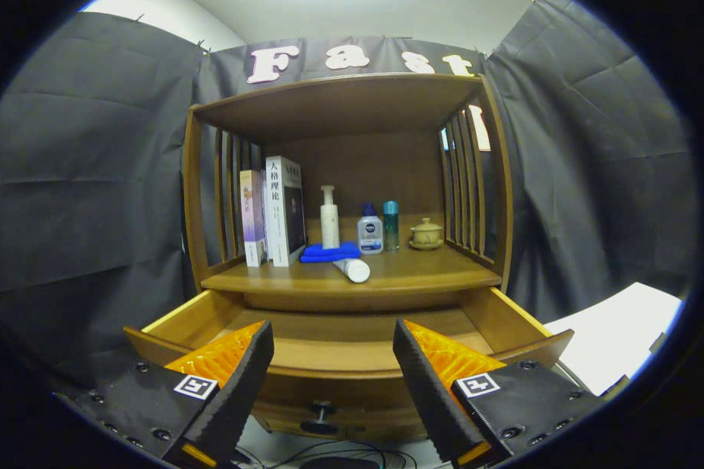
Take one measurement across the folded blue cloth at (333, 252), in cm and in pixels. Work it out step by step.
True size ≈ 13.7 cm
Endpoints: (302, 254), (360, 251)
Size in the image = √((360 - 302)² + (254 - 251)²) = 58 px
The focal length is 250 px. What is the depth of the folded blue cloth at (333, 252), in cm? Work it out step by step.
Distance = focal length × true size / size in the image = 250 × 13.7 / 58 = 59.1 cm
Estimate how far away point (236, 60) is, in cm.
86.0
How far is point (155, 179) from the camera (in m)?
0.81
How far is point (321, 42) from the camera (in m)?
0.85
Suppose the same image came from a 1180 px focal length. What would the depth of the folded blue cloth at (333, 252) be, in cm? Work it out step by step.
Distance = focal length × true size / size in the image = 1180 × 13.7 / 58 = 278.7 cm
